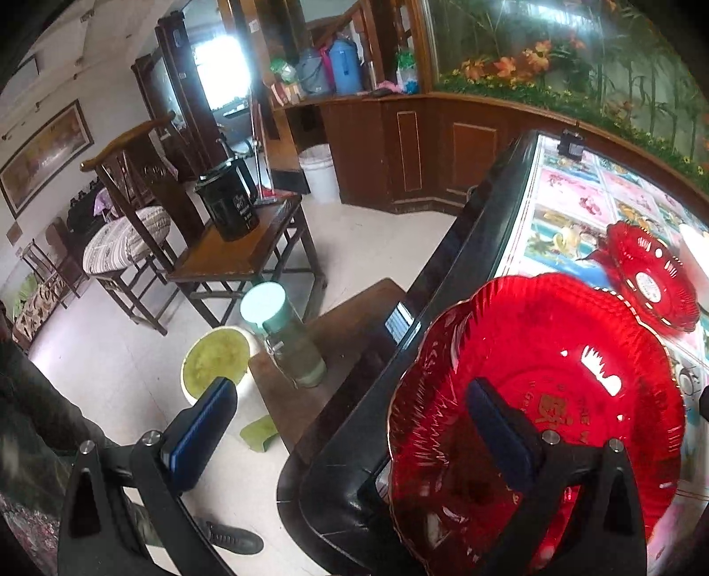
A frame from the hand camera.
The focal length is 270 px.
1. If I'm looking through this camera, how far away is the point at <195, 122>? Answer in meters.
2.343 meters
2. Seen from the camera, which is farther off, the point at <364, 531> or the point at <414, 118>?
The point at <414, 118>
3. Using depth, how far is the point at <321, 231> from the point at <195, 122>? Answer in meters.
2.497 meters
